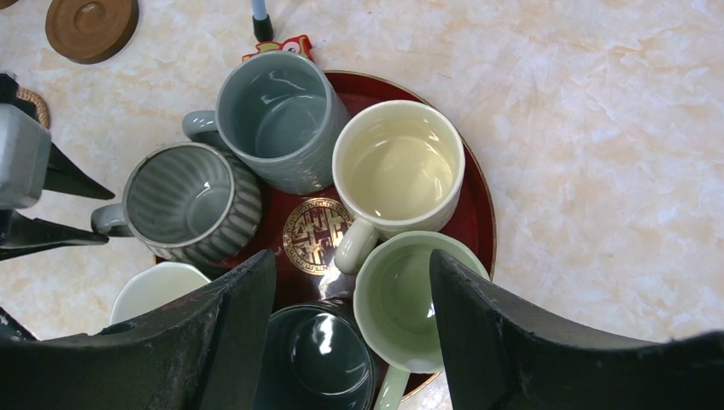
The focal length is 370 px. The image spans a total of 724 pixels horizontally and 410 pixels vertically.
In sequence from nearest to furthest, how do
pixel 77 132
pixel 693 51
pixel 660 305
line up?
pixel 660 305 → pixel 693 51 → pixel 77 132

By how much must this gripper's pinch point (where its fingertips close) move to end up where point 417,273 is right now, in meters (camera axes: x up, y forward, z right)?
(-0.029, 0.128, 0.045)

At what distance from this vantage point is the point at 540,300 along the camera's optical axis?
1.007ft

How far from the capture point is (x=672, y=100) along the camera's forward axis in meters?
0.32

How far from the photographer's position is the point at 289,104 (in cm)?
34.6

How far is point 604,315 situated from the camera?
0.30 m

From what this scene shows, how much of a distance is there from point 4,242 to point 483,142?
1.128 ft

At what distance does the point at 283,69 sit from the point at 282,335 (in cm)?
21.4

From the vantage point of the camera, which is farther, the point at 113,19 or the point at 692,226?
the point at 113,19

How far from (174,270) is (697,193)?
0.41m

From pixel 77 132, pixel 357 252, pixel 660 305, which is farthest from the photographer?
pixel 77 132

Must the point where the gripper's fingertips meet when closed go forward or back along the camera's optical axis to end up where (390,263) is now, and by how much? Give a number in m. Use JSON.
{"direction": "forward", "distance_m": 0.108}

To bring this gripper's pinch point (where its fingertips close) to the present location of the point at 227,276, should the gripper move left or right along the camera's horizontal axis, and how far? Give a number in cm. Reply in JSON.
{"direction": "left", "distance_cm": 3.7}

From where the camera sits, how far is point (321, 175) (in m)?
0.31

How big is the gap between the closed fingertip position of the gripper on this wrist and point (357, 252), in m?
0.11

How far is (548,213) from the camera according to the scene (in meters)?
0.32

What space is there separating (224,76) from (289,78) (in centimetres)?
12.0

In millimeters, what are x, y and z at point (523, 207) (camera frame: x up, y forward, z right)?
(0, 322, 141)

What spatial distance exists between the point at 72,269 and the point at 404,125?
14.35 inches

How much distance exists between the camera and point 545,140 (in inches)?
12.95

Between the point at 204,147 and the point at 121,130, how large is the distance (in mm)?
178

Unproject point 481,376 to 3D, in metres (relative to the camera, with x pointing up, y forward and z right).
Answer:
(-0.041, 0.089, 0.029)

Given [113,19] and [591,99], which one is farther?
[113,19]

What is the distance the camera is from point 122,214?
0.29m

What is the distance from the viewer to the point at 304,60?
0.890 ft

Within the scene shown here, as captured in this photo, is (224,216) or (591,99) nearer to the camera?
(224,216)

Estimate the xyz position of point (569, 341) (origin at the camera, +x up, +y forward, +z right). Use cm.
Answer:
(-2.3, 6.3, 3.5)
